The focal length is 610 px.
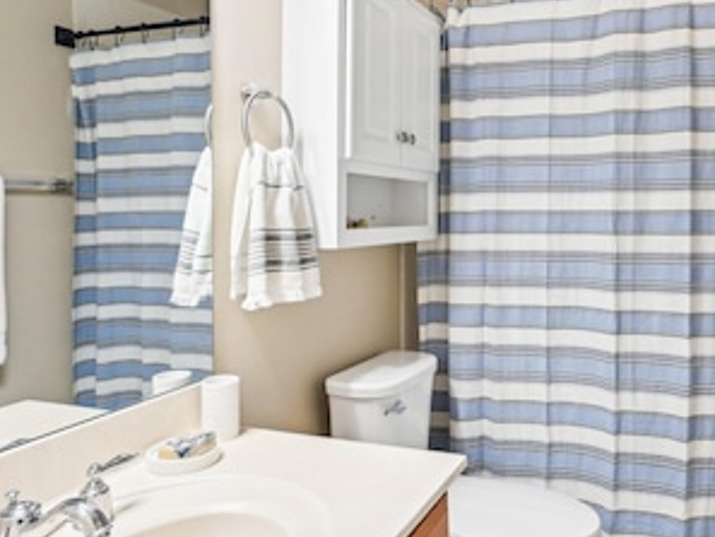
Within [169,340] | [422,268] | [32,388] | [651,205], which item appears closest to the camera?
[32,388]

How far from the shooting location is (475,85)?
5.90 ft

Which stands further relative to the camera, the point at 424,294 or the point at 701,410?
the point at 424,294

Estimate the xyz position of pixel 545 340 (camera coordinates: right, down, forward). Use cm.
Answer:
(57, 21, 177)

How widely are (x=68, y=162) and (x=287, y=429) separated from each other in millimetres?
794

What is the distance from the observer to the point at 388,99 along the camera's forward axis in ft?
5.09

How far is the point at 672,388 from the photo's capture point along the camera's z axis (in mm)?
1600

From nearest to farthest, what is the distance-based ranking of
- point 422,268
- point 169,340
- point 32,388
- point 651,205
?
point 32,388 → point 169,340 → point 651,205 → point 422,268

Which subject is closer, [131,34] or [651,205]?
[131,34]

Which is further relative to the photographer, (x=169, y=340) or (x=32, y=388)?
(x=169, y=340)

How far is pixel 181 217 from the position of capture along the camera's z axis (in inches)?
50.1

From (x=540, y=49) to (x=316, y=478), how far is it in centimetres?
130

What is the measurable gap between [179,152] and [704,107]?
4.33 ft

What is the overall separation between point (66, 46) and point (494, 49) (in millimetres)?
1144

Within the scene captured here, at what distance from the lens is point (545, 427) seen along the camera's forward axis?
181 cm

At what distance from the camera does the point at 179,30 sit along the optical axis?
1.25m

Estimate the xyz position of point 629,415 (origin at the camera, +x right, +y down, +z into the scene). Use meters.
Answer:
(0.79, 0.42, 1.68)

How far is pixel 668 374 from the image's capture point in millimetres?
1603

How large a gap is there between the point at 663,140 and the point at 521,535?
1085mm

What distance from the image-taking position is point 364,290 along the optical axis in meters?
1.90

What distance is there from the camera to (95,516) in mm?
923

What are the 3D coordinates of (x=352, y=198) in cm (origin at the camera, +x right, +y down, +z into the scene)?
(1, -20, 175)

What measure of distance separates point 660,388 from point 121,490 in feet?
4.30
